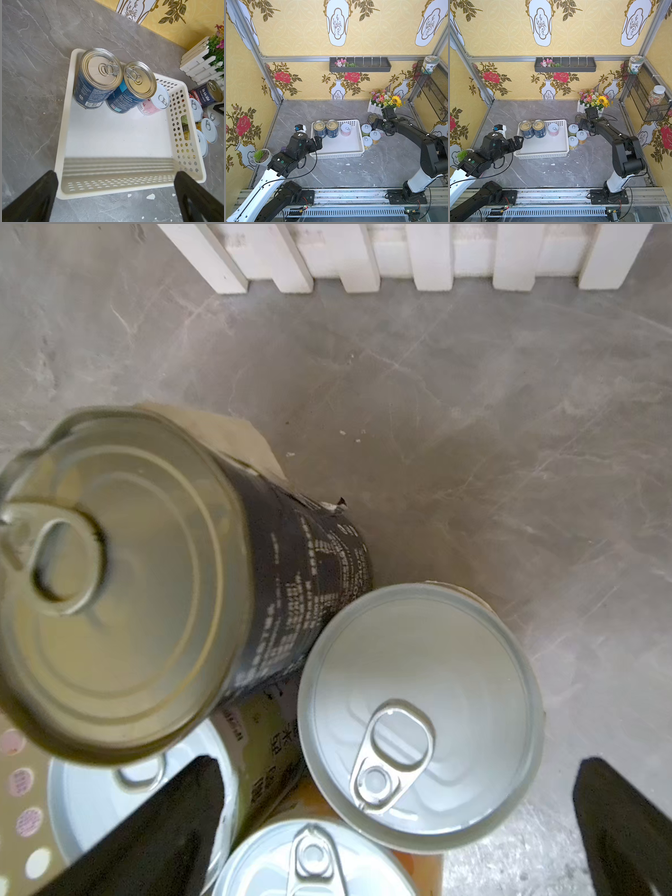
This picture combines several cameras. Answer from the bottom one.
TCP advance needed to reach the white-lidded can located at (421, 719) (centimeters) ... 2
